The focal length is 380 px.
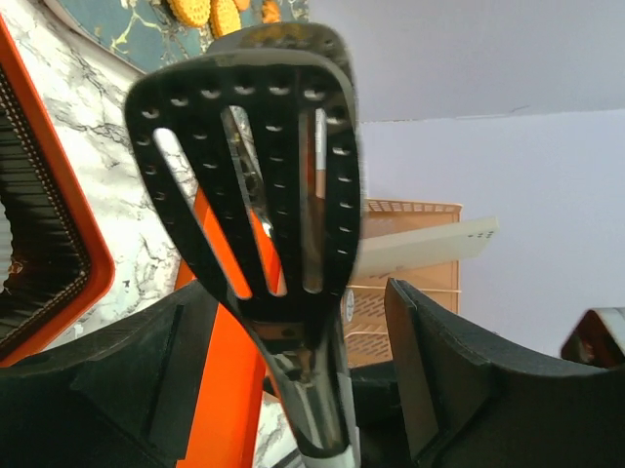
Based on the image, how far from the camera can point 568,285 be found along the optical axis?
76.8cm

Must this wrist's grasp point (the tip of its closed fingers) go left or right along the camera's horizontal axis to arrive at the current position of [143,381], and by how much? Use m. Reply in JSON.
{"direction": "left", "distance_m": 0.032}

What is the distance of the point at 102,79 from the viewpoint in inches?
9.75

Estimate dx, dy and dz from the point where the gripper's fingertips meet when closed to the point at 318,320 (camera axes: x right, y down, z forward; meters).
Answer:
(0.008, 0.003, -0.048)

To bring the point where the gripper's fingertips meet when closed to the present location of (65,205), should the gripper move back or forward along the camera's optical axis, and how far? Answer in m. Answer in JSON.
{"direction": "forward", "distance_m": 0.022}

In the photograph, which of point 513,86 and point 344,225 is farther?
point 513,86

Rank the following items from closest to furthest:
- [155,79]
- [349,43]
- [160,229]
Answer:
[155,79] < [160,229] < [349,43]

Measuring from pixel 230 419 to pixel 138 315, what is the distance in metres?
0.376

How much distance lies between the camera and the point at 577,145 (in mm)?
827

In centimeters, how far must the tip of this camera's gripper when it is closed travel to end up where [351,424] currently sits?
5.9

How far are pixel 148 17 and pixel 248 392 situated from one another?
402 millimetres

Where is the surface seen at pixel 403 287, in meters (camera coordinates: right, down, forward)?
(0.029, 0.016, 0.128)

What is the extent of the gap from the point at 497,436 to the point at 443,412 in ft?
0.073

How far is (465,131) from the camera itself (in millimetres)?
905

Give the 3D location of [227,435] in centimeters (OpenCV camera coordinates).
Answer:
(-9.7, 21.6, 41.7)

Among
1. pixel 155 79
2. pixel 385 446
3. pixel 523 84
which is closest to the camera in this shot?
pixel 155 79

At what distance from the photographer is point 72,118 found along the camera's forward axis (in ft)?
0.747

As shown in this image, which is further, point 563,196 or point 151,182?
point 563,196

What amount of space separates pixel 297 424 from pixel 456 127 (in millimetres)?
910

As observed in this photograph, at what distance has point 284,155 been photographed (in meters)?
0.071

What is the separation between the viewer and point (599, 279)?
2.492 feet

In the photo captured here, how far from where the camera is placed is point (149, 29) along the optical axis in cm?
28.1

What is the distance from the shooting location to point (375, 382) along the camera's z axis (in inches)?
7.44

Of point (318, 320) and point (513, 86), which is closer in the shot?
point (318, 320)

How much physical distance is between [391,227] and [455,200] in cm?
18.6

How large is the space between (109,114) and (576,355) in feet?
1.003

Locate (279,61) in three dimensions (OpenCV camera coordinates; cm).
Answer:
(-0.6, -2.9, 6.2)
